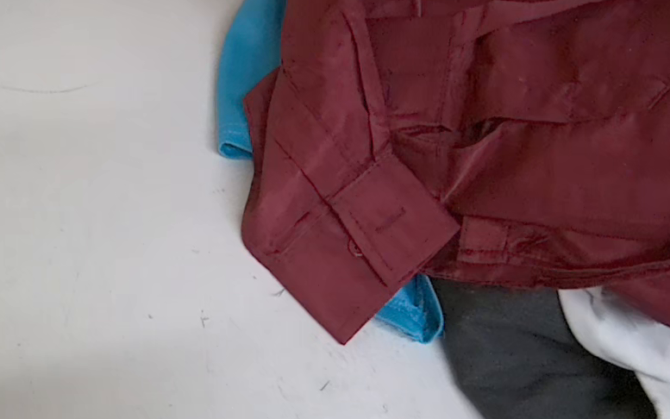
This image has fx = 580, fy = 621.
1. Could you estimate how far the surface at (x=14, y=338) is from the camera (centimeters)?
Maybe 24.9 cm.
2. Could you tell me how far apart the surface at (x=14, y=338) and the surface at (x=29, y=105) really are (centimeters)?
Close to 14.3 cm.
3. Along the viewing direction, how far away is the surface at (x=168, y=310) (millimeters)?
It's roughly 289 mm from the lens.
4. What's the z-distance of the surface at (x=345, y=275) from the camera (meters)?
It's roughly 0.334 m from the lens.
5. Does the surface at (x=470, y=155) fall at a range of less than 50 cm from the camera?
yes
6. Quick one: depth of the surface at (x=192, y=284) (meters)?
I'd say 0.303 m.
